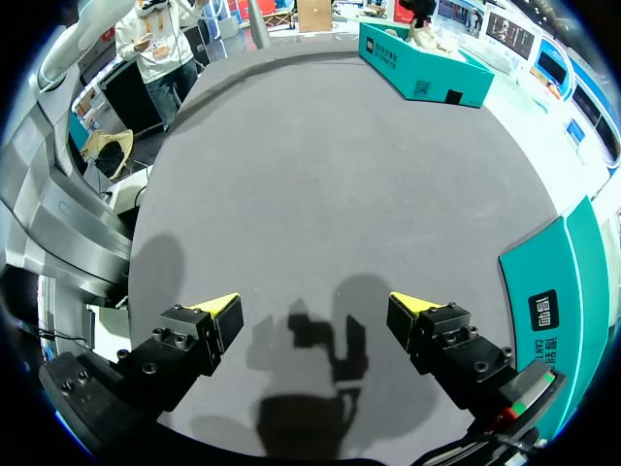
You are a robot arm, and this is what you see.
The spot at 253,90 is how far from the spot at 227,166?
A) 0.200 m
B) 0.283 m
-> B) 0.283 m
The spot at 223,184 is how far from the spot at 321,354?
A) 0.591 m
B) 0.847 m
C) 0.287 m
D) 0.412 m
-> C) 0.287 m
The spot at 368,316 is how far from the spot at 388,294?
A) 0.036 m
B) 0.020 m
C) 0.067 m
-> A) 0.036 m
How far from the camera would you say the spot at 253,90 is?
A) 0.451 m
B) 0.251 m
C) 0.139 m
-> A) 0.451 m
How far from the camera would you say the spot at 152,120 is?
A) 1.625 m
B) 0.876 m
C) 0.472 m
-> A) 1.625 m
